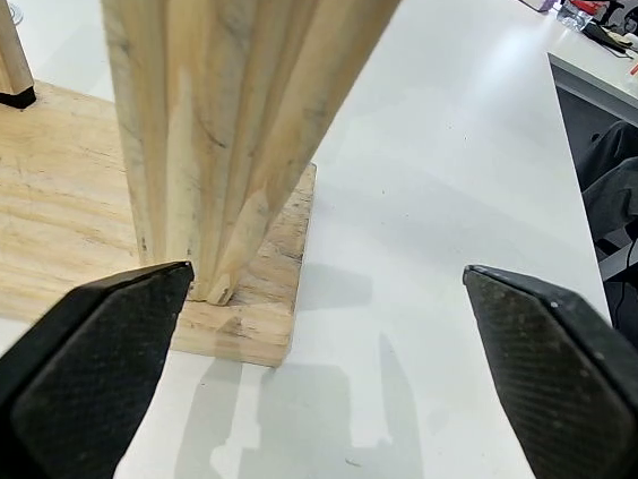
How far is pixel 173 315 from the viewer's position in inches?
3.82

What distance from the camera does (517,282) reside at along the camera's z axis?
7.6 cm

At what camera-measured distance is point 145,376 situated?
0.08 m

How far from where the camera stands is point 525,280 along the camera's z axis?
0.08 m

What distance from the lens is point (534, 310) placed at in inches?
2.66

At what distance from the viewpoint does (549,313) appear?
0.06 meters
